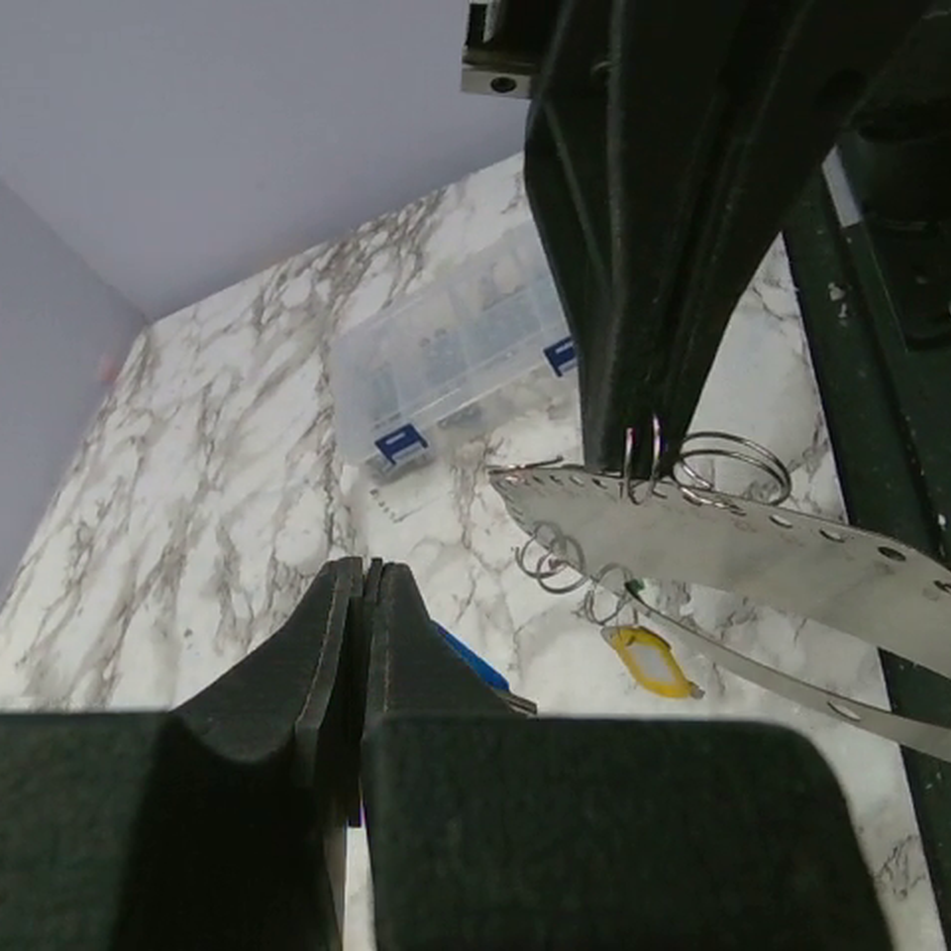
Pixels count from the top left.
would the yellow key at x=646, y=654 be more than 2 inches across

No.

Can u tell how long the yellow key at x=646, y=654 is

Approximately 1.5 inches.

What distance is the yellow key at x=646, y=654 from the camera at?

Approximately 14.0 inches.

